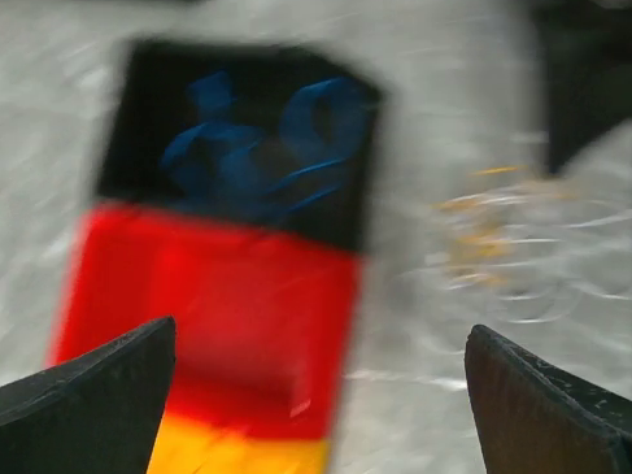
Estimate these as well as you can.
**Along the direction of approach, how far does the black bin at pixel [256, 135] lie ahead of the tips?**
0.251 metres.

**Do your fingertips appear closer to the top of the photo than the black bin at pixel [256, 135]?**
No.

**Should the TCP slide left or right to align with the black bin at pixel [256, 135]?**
Left.

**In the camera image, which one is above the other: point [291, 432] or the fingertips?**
The fingertips.

